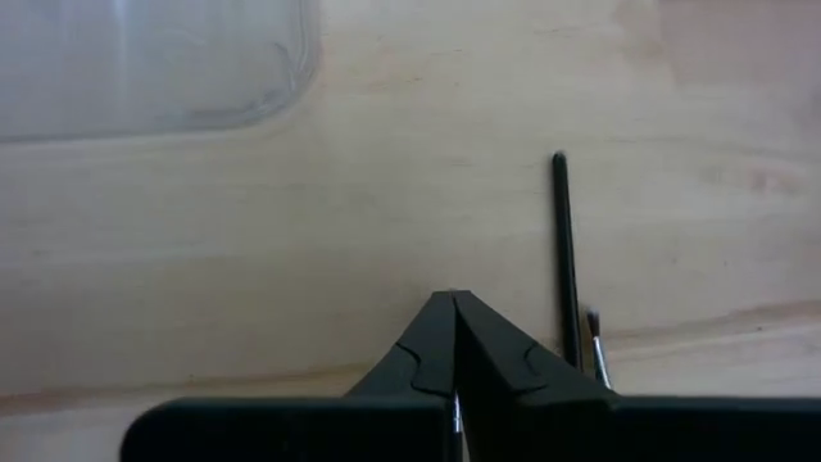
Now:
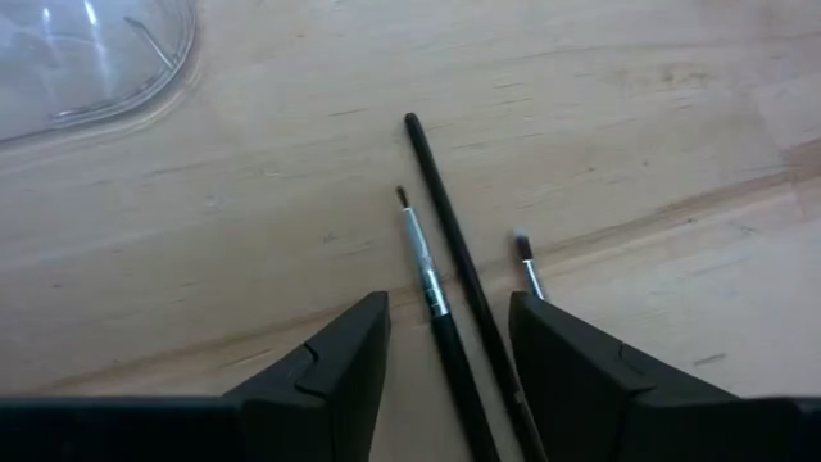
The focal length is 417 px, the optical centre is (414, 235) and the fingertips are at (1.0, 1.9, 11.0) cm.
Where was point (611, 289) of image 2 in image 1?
[674, 382]
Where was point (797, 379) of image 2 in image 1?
out of view
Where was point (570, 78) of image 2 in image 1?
[670, 167]
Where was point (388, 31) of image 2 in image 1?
[503, 87]
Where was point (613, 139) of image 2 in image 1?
[700, 234]
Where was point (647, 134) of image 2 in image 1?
[732, 235]
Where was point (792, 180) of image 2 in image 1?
out of view
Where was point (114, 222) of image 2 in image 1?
[214, 229]
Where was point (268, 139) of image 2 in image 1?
[373, 172]
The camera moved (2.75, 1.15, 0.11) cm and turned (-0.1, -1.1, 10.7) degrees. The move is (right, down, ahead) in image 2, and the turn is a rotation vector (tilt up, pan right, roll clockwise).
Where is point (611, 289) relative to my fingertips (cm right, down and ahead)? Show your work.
Match in image 1: (674, 382)
Lens distortion: small
Corrected for the turn = (674, 382) rotated by (0.1, 1.1, -10.7) degrees = (708, 331)
Disparity in x = 708 − 611 = 97 px
Pixels from centre = 708 − 414 = 294 px
Depth = (focal length × move right − pixels from centre × move ahead) ÷ disparity = (417 × 2.75 − 294 × 0.11) ÷ 97 = (1146.75 − 32.34) ÷ 97 = 1114.41 ÷ 97 = 11.5 cm
Right of the camera = (x − centre x) × depth ÷ focal length = (611 − 414) × 11.5 ÷ 417 = 5.4 cm
Down from the camera = (y − centre y) × depth ÷ focal length = (289 − 235) × 11.5 ÷ 417 = 1.5 cm
Offset = (right, down, depth) − fingertips = (5.4, 1.5, 11.5) − (1.0, 1.9, 11.0) = (4.4, -0.4, 0.5) cm
Between the fingers? maybe
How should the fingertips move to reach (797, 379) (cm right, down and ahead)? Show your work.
Match in image 1: out of view, so can't triangulate
Estimated depth ≈ 10.9 cm
Right of the camera = (x − centre x) × depth ÷ focal length = (797 − 414) × 10.9 ÷ 417 = 10.0 cm
Down from the camera = (y − centre y) × depth ÷ focal length = (379 − 235) × 10.9 ÷ 417 = 3.8 cm
Offset = (right, down, depth) − fingertips = (10.0, 3.8, 10.9) − (1.0, 1.9, 11.0) = (9.0, 1.9, -0.1) cm
Between the fingers? no
